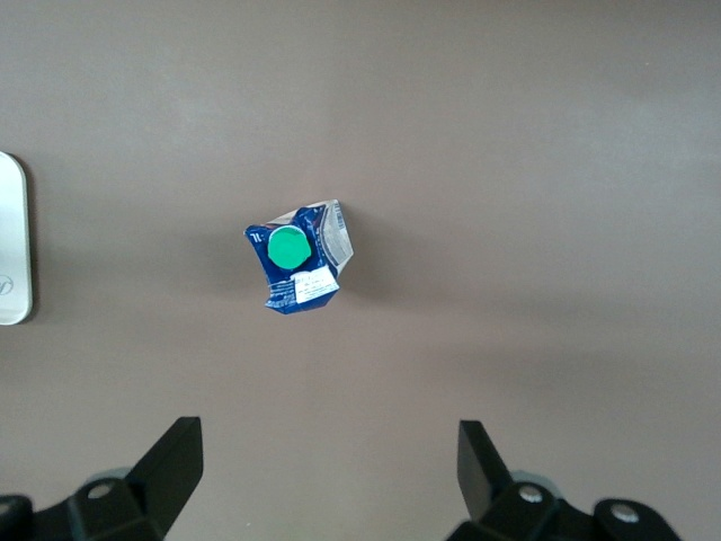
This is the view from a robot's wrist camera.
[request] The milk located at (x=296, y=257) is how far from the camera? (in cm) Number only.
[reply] 34.3
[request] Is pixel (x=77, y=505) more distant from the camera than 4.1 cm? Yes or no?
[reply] Yes.
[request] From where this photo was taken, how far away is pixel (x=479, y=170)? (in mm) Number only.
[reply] 514
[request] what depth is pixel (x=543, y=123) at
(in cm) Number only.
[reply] 50.2
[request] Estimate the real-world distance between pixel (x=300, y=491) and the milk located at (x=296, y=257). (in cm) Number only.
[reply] 41.4
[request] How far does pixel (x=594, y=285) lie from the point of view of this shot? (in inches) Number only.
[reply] 21.1
